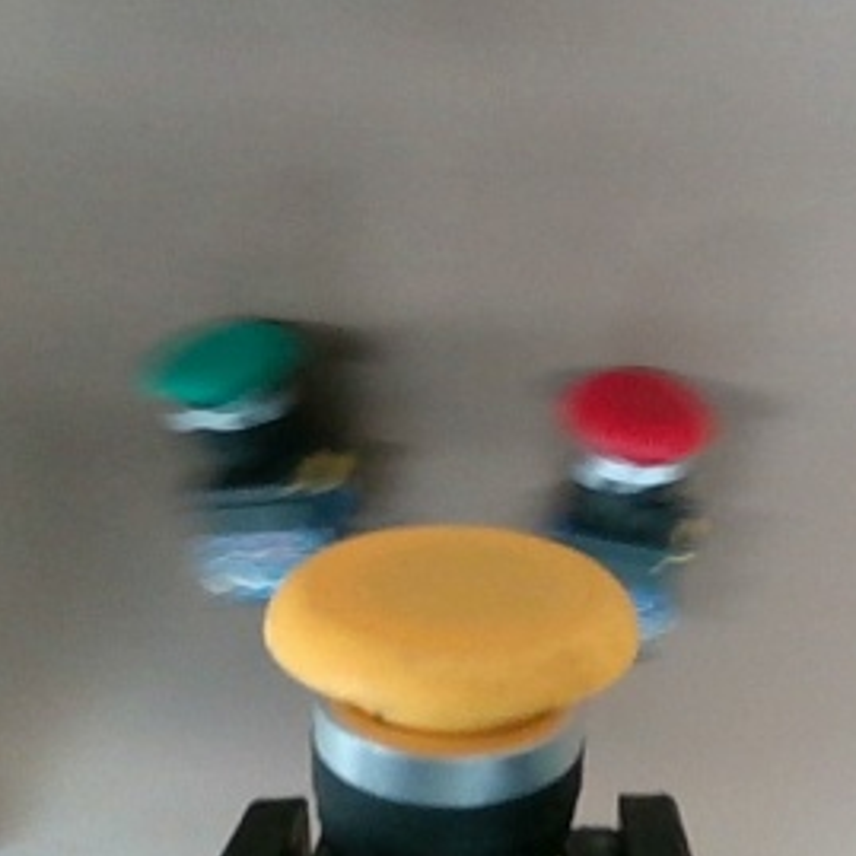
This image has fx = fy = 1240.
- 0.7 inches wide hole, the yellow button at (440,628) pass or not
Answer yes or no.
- No
